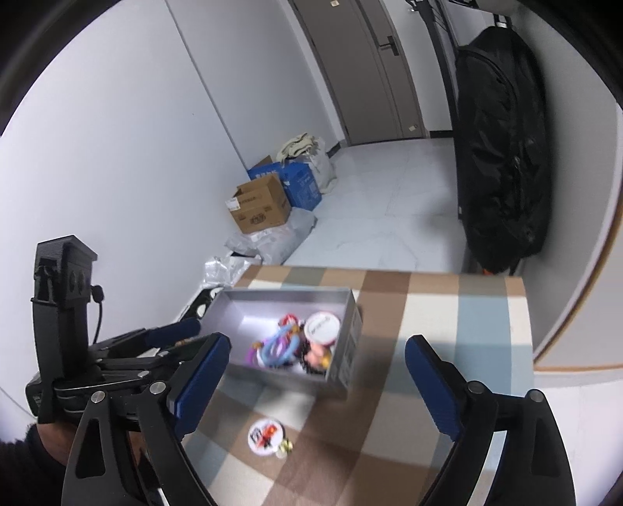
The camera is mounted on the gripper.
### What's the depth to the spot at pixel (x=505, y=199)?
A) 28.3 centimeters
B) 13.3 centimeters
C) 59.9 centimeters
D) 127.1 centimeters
A

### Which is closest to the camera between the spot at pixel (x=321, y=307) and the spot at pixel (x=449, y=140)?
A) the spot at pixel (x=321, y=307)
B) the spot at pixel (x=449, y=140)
A

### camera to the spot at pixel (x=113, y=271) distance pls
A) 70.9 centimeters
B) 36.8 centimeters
A

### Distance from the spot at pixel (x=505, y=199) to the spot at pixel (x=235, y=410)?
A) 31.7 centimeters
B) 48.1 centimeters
B

